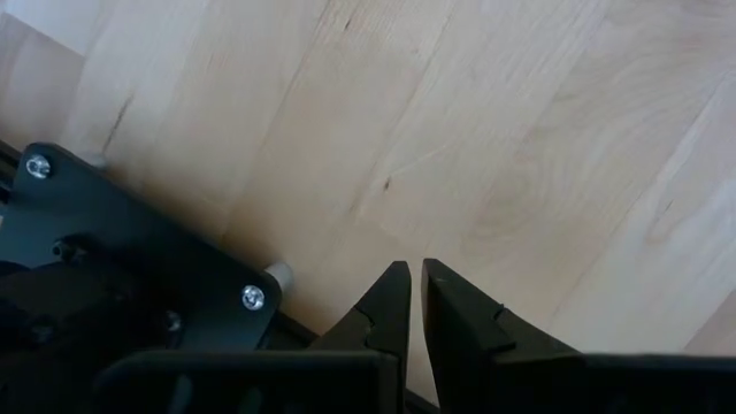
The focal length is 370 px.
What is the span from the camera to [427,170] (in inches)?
5.88

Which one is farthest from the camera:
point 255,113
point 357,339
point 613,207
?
point 255,113

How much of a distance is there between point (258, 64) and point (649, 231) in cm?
16.7

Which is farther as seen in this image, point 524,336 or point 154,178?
point 154,178

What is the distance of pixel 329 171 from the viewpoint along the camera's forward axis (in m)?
0.157

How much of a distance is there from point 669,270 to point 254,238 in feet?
0.552

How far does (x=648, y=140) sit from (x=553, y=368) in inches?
5.19

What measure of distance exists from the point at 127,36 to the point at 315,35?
88 mm

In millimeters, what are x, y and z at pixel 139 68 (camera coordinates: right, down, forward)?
(-104, -64, 165)

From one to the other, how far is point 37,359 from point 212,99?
110mm

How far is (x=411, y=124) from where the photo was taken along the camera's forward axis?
147 millimetres

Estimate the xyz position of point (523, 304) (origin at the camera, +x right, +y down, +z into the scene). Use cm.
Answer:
(6.2, 3.8, 15.1)

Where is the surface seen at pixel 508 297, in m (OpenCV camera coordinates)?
(0.056, 0.035, 0.151)

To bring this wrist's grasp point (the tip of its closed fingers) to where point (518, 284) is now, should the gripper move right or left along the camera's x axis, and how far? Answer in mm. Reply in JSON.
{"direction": "right", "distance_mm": 49}

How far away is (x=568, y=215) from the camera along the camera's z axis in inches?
5.59

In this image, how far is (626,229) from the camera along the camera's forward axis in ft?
0.456

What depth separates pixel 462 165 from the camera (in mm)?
146

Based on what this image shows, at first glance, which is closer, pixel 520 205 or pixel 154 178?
pixel 520 205

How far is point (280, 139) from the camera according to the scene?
0.520ft

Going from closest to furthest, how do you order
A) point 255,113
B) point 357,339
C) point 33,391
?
point 357,339 < point 33,391 < point 255,113

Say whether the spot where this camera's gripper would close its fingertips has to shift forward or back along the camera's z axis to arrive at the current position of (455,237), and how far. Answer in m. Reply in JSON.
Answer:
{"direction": "forward", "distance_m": 0.042}

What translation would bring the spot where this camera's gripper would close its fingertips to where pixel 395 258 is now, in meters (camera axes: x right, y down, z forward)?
(0.000, 0.001, 0.048)

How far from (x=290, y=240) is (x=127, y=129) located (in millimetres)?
93

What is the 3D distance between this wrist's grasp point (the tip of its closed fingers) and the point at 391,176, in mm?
54

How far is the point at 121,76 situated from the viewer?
0.550ft

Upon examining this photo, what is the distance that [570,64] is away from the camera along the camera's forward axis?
133 mm

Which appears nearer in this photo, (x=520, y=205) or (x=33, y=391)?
(x=33, y=391)
